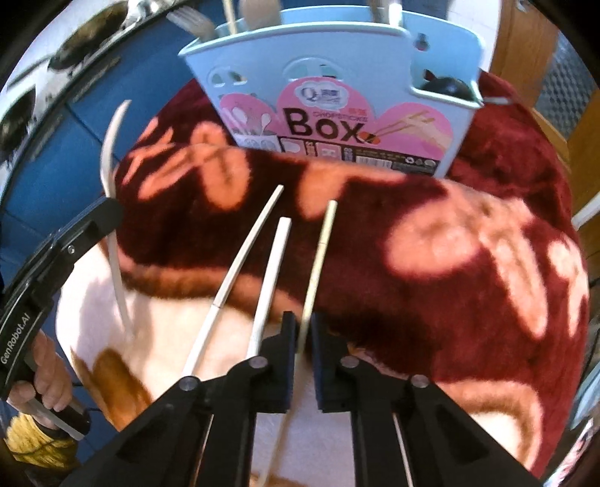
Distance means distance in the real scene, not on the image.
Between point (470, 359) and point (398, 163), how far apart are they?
0.138m

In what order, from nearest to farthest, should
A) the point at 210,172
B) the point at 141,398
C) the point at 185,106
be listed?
the point at 141,398
the point at 210,172
the point at 185,106

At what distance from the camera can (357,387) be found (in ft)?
0.220

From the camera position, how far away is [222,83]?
0.116 m

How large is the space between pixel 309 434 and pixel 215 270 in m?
0.117

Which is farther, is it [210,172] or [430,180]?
[210,172]

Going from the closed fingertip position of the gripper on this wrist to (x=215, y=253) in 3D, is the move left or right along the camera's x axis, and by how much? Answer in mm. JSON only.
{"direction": "left", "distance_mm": 58}

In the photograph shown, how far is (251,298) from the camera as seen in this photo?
13.4 cm

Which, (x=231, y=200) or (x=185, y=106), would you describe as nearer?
(x=231, y=200)

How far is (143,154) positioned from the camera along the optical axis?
21.8 centimetres

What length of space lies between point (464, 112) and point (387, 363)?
0.146m

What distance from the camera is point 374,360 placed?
0.360ft

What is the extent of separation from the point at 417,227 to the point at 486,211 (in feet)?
0.200

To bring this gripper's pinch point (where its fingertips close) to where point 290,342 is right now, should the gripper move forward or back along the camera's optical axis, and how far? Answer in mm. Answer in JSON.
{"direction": "back", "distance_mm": 34}

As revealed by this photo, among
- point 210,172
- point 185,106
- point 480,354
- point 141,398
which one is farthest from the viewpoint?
point 185,106

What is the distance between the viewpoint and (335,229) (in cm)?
13.8

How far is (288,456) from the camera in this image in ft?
0.320

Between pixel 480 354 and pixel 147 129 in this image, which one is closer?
pixel 480 354

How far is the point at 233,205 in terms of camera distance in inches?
6.21

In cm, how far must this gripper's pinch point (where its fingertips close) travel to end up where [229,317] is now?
4.4

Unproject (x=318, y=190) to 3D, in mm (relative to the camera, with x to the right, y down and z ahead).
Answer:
(12, -47, 150)

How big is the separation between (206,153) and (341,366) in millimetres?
205

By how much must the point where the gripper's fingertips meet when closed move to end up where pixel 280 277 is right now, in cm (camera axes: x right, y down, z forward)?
(-1.3, -2.6, 0.5)

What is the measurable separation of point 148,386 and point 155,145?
0.288 meters

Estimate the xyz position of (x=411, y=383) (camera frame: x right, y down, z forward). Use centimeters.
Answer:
(3.9, 4.4, 6.6)

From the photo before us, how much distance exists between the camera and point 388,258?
126 millimetres

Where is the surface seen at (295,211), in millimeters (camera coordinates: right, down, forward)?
(-3, -31, 147)
